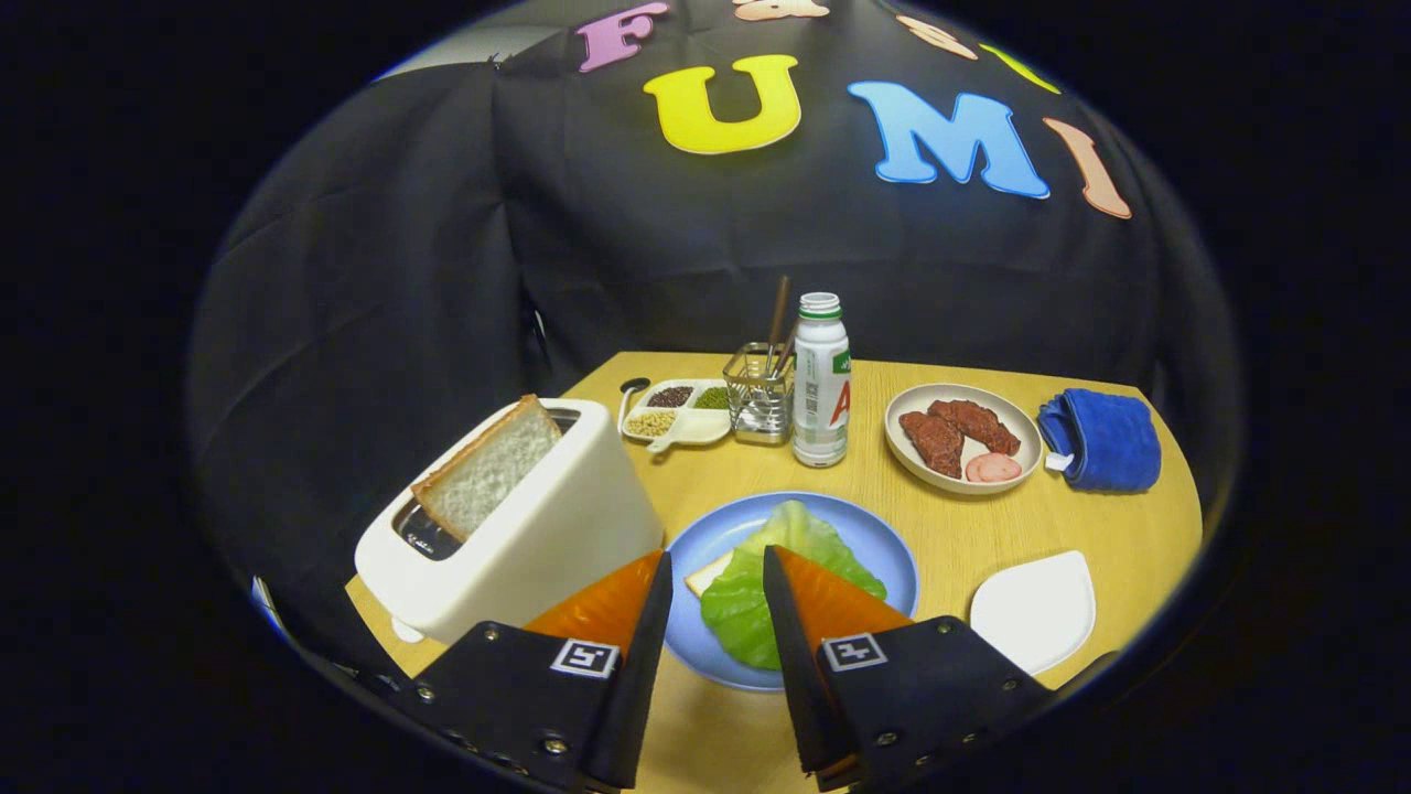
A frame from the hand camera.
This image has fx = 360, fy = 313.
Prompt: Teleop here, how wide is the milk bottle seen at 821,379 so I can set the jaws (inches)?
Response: 2.2 in or so.

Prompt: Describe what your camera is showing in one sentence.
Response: A gripper is held over a wooden table set with a toaster holding bread, a blue plate with lettuce, a bottle, a dish of meat and a folded blue towel, with colourful letters on a black cloth behind.

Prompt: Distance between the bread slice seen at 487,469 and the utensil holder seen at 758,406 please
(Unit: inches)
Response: ~12.4 in

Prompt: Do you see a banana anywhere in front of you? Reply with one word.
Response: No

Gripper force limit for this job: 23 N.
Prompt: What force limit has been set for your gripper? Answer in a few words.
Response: 23 N

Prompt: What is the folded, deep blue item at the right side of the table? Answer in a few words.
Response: A blue towel

